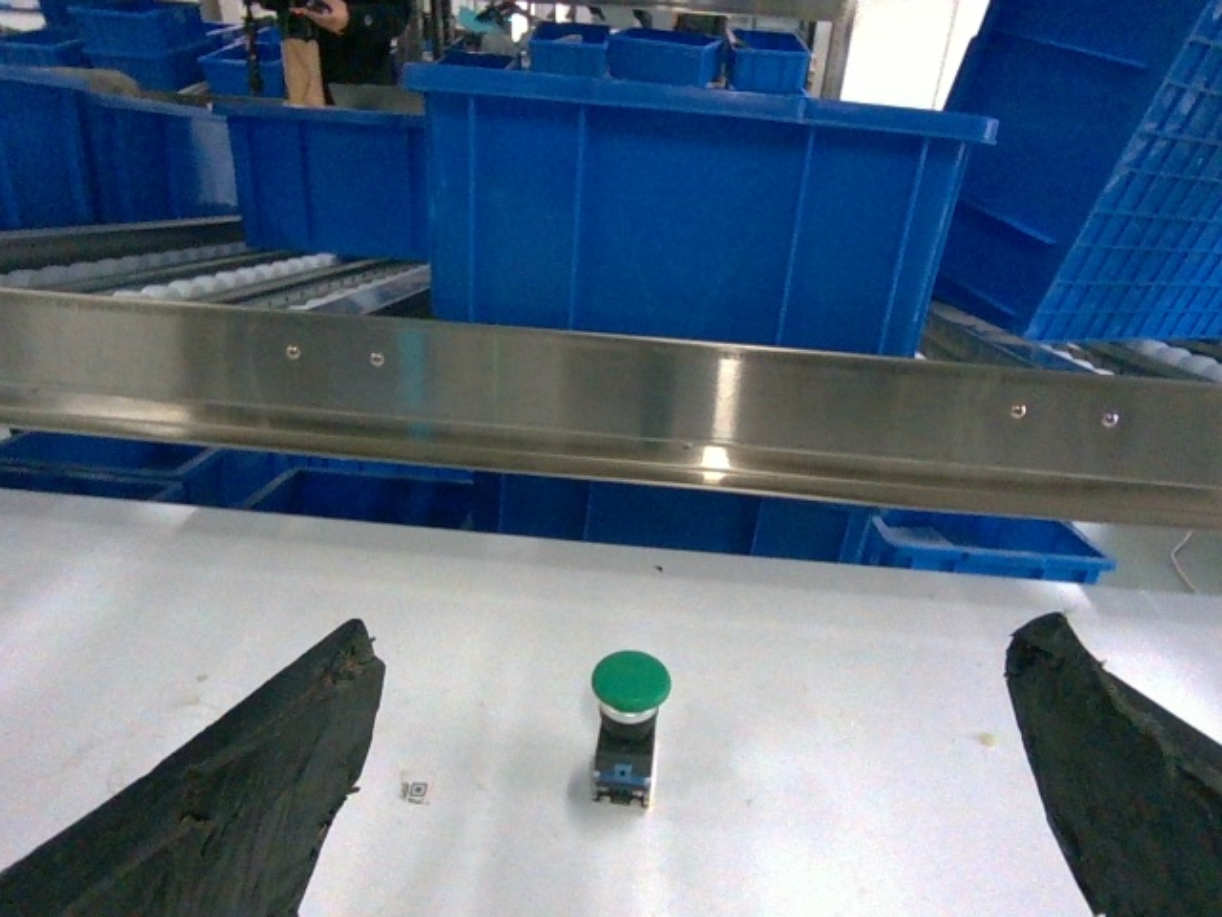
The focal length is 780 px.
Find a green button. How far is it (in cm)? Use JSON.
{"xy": [631, 679], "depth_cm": 36.7}
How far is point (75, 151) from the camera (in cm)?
87.0
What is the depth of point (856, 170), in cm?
45.1
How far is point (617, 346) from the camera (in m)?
0.468
